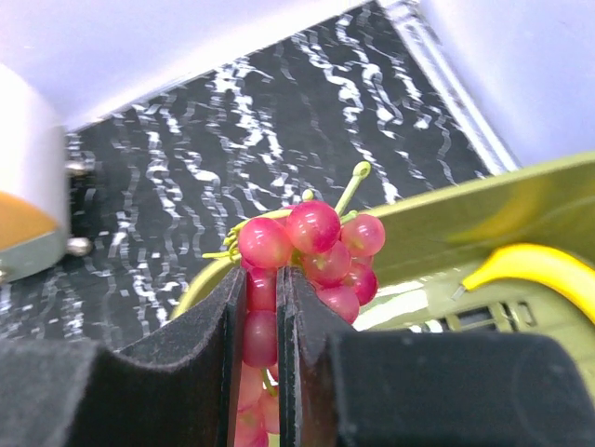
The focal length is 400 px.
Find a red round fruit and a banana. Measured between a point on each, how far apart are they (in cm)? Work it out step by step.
Red round fruit: at (312, 221), depth ≈ 14.7 cm
Banana: at (540, 264), depth ≈ 35.1 cm
Difference in the image plane ≈ 21.7 cm
Depth difference = 35.1 - 14.7 = 20.4 cm
Total distance = √(difference in the image plane² + depth difference²) = √(21.7² + 20.4²) = 29.8 cm
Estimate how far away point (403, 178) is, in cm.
47.0
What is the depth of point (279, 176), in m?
0.509
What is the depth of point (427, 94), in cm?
50.4
